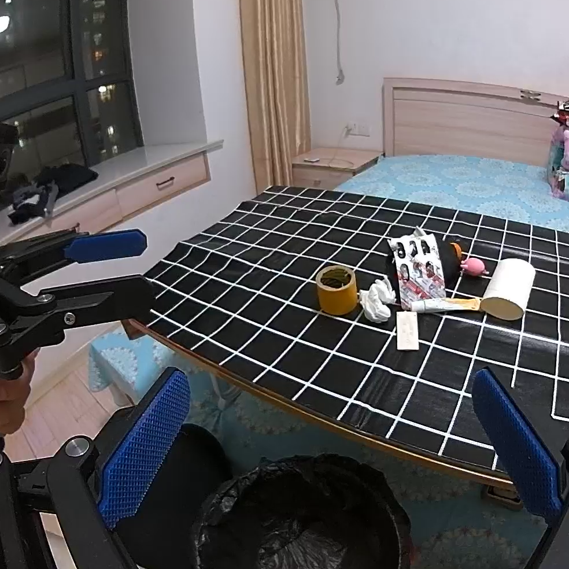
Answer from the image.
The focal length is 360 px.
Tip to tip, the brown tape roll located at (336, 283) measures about six centimetres.
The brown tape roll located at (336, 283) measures four centimetres across.
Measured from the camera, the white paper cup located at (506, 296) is thirty-eight centimetres away.
